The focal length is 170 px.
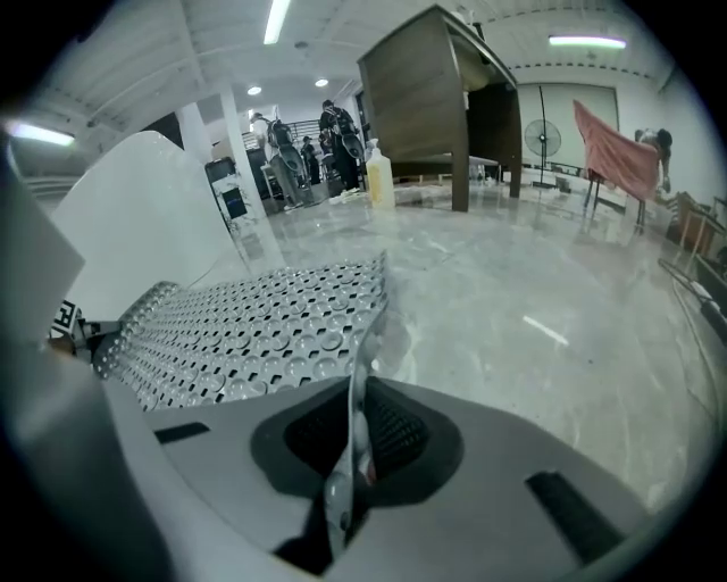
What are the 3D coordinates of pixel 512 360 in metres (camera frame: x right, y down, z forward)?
(0.119, 0.055, 0.109)

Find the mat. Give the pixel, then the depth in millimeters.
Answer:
(250,331), 185 millimeters

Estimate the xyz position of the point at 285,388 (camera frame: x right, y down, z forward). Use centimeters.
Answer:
(-6.6, 7.8, 12.2)

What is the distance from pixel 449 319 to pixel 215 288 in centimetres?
47.5

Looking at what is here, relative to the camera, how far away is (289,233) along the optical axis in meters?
0.677

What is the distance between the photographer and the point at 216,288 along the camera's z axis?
32.9cm

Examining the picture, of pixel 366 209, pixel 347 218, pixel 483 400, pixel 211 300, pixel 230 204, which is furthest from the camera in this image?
pixel 230 204

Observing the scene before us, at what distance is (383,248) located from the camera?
1.095 feet

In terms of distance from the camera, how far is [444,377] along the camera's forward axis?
0.114 m

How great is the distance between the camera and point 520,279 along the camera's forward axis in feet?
0.605

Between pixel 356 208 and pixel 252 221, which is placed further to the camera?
pixel 252 221

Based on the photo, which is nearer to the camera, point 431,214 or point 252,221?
point 431,214

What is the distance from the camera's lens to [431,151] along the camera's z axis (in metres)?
0.470

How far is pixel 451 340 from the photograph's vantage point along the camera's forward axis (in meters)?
0.139

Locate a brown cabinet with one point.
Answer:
(437, 102)

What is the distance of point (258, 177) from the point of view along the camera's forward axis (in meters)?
2.473

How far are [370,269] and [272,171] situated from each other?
3.150 meters

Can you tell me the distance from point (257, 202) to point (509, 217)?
10.497ft

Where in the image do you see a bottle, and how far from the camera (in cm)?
[378, 175], 64.1 cm

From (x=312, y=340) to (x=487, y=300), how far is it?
0.191 meters
